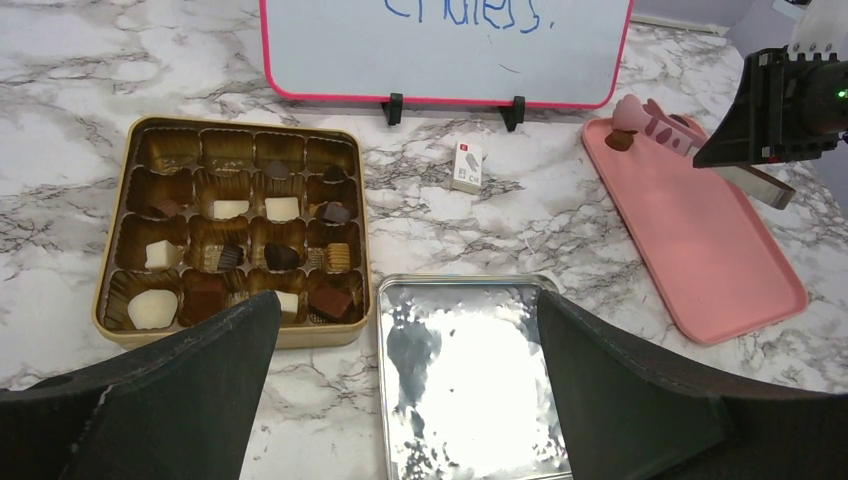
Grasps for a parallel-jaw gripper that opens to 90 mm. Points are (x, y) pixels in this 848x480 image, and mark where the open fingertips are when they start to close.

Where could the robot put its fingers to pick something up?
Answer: [[441, 164], [486, 175]]

